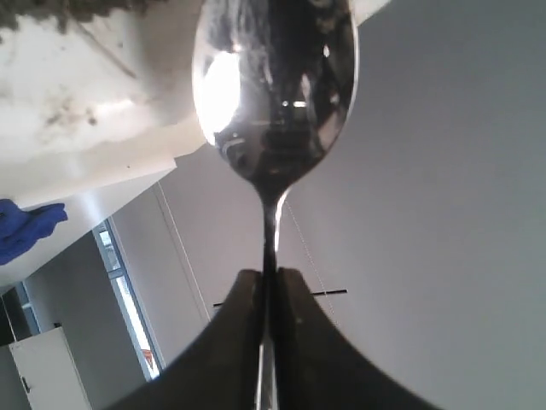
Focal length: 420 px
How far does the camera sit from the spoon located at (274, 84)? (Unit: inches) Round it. 4 inches
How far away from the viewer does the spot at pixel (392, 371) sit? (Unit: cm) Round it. 89 centimeters
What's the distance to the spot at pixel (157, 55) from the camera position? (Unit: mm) 113 millimeters
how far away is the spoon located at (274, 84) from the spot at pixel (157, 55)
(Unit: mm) 35 millimeters
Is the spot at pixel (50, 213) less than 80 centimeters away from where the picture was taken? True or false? true
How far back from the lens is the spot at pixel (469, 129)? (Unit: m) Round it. 0.63 meters
